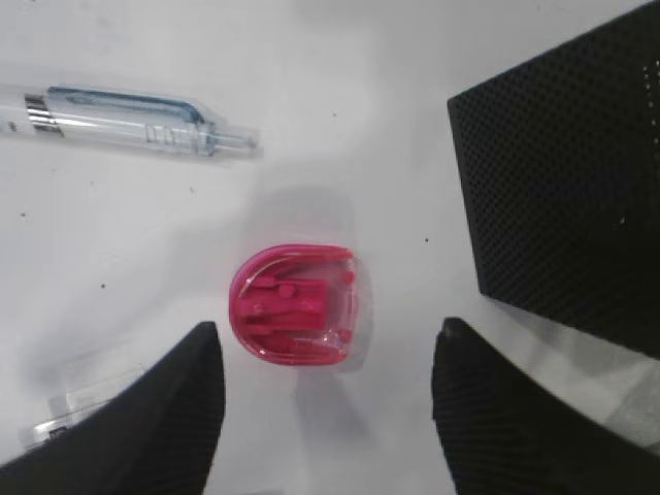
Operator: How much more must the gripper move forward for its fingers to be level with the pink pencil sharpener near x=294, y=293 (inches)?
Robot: 1.4 inches from the fingertips.
